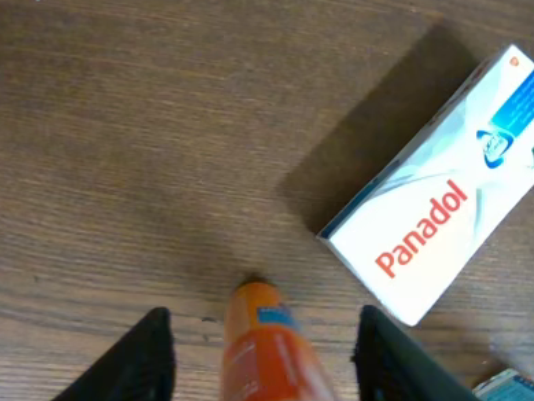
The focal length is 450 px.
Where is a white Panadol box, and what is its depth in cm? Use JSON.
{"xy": [407, 234], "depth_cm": 18.0}
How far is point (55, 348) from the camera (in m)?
0.186
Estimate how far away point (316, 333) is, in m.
0.201
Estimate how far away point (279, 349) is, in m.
0.120
